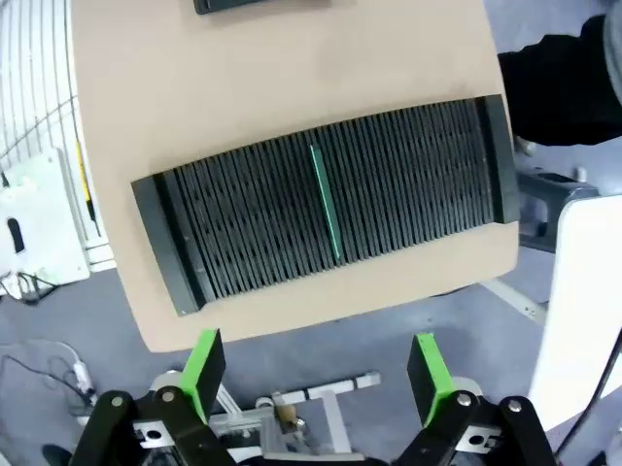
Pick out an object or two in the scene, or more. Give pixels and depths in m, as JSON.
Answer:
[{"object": "slotted rack", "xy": [223, 232], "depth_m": 0.414}, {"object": "lone bcb", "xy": [327, 201], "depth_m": 0.406}]

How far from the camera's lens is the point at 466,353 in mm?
1641

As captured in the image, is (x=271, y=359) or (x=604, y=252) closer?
(x=604, y=252)

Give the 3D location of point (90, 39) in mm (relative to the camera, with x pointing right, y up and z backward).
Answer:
(-301, 278, -346)

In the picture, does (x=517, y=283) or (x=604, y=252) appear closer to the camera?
(x=604, y=252)

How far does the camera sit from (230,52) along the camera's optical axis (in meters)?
0.381

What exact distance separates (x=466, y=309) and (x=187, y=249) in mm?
1513

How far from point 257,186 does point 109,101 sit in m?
0.234

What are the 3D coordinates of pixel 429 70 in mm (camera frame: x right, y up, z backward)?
(160, 234, -413)

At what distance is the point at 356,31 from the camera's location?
0.391 meters

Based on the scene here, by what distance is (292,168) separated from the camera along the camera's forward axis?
407 millimetres

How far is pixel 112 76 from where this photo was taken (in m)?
0.366

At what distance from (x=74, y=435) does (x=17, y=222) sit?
1912 mm

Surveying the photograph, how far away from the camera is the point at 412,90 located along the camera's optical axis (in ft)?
1.374

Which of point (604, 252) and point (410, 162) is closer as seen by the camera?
point (410, 162)

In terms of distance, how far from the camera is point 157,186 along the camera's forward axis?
14.67 inches

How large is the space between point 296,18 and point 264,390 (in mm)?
1535

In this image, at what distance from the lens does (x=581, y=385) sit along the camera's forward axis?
64.4cm
